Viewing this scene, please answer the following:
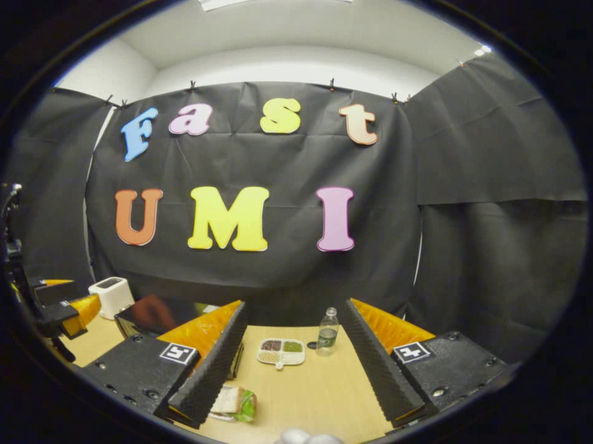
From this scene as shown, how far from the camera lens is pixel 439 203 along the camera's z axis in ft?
2.251

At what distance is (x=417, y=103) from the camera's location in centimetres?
72.7

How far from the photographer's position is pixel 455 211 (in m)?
0.607

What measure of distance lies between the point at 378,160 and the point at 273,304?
85.5cm

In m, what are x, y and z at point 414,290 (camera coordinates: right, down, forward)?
(0.576, 0.375, 0.795)

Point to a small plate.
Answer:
(222,416)

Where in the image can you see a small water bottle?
(328, 333)

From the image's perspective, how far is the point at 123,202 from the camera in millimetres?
706

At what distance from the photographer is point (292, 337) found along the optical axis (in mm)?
621

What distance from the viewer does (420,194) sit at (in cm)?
80.4

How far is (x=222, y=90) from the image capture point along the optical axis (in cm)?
76.5

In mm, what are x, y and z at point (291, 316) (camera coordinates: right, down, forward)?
(-18, 464, 781)

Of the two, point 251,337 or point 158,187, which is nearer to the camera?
point 251,337

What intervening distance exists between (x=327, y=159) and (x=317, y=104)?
0.353 metres

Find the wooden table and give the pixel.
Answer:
(314, 401)

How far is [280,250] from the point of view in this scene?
788 millimetres

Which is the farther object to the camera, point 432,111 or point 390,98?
point 390,98

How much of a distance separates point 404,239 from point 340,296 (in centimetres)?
41.3

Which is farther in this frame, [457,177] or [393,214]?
[393,214]

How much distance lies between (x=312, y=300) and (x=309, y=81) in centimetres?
123.3
